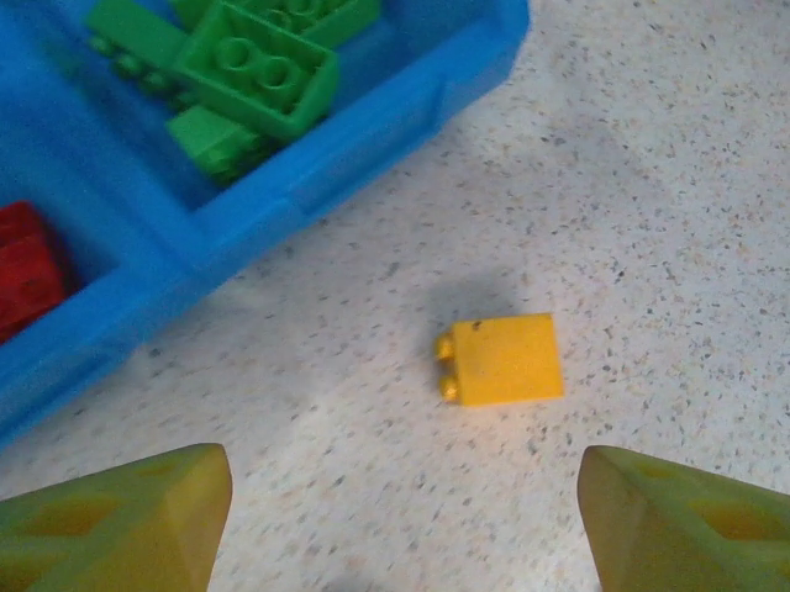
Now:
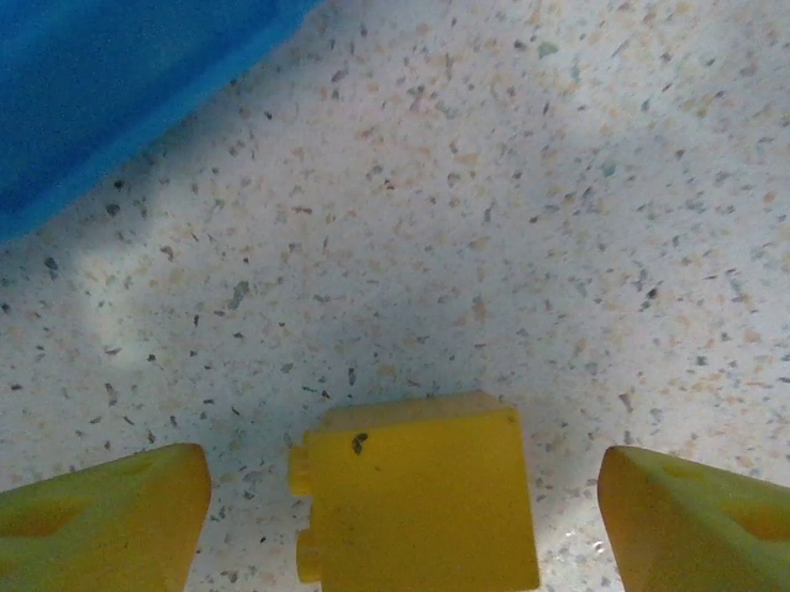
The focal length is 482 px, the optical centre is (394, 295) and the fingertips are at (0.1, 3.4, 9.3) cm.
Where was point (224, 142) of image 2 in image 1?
[384, 187]
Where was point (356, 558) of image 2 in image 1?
[476, 379]
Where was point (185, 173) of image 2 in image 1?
[364, 204]
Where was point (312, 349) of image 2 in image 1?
[433, 299]
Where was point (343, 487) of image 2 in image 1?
[469, 346]
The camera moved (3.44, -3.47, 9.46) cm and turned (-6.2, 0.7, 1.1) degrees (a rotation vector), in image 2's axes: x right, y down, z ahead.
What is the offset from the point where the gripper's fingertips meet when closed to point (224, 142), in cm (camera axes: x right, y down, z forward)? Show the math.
Same point in image 1: (384, 187)
Lens distortion: small
With the camera's turn undone = (384, 187) rotated by (6.2, -0.7, -1.1) degrees = (375, 131)
Parallax in x = 375 - 224 = 151 px
Pixels from centre = 375 - 394 = -19 px
Depth = (focal length × move right - pixels from centre × move ahead) / parallax = (482 × 3.44 - (-19) × 9.46) / 151 = (1658.08 - (-179.74)) / 151 = 1837.82 / 151 = 12.2 cm
Right of the camera = (x - centre x) × depth / focal length = (224 - 394) × 12.2 / 482 = -4.3 cm
Down from the camera = (y - centre y) × depth / focal length = (142 - 295) × 12.2 / 482 = -3.9 cm
From the fingertips = (right, down, depth) - fingertips = (-4.3, -3.9, 12.2) - (0.1, 3.4, 9.3) = (-4.4, -7.3, 2.9) cm
Between the fingers? no
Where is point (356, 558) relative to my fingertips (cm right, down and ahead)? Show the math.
Same point in image 1: (476, 379)
Lens distortion: small
With the camera's turn undone = (476, 379) rotated by (6.2, -0.7, -1.1) degrees = (470, 324)
Parallax in y = 324 - 558 = -234 px
Pixels from centre = 324 - 295 = 29 px
Depth = (focal length × move down - pixels from centre × move ahead) / parallax = (482 × (-3.47) - 29 × 9.46) / (-234) = (-1672.54 - 274.34) / (-234) = -1946.88 / (-234) = 8.3 cm
Right of the camera = (x - centre x) × depth / focal length = (356 - 394) × 8.3 / 482 = -0.7 cm
Down from the camera = (y - centre y) × depth / focal length = (558 - 295) × 8.3 / 482 = 4.5 cm
From the fingertips = (right, down, depth) - fingertips = (-0.7, 4.5, 8.3) - (0.1, 3.4, 9.3) = (-0.8, 1.1, -1.0) cm
Between the fingers? yes
